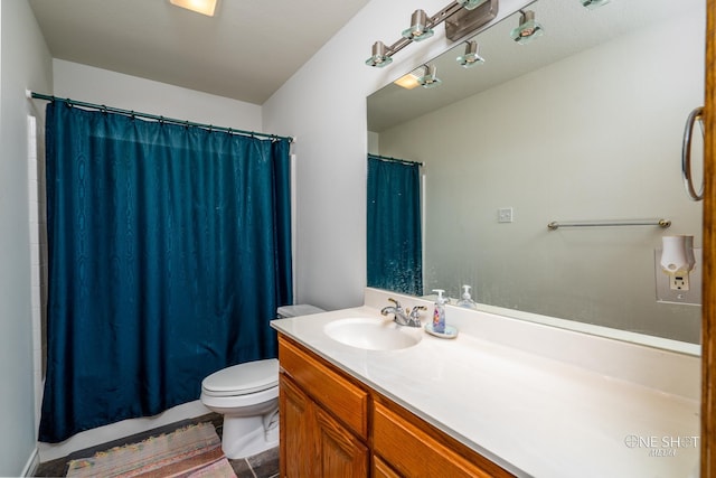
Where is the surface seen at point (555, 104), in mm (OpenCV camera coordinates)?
(641, -436, 1010)

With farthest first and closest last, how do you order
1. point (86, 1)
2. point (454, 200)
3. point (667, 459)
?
point (86, 1)
point (454, 200)
point (667, 459)

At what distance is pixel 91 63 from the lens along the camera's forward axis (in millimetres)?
2193

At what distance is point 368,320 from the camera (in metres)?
1.45

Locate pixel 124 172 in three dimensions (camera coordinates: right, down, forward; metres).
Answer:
(-1.41, -0.40, 1.88)

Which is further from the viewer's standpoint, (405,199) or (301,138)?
(301,138)

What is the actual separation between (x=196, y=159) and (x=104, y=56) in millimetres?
946

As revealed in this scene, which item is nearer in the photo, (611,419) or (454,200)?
(611,419)

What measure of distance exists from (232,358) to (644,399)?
2.21 meters

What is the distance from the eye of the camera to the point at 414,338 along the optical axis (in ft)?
4.02

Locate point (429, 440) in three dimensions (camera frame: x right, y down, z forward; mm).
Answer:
(160, 453, 700)

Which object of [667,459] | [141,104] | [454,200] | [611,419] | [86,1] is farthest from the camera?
[141,104]

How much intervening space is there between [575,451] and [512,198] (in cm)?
81

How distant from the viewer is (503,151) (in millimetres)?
1170

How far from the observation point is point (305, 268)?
91.2 inches

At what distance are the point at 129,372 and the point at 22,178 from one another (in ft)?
3.93

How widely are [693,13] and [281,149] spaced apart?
2.12 metres

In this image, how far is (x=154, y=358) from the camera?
6.33 feet

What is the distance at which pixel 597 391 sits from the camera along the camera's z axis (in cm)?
78

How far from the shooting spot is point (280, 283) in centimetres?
234

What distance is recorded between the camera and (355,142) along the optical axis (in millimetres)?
1803

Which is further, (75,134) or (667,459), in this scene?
(75,134)

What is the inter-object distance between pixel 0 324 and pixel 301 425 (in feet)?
4.17
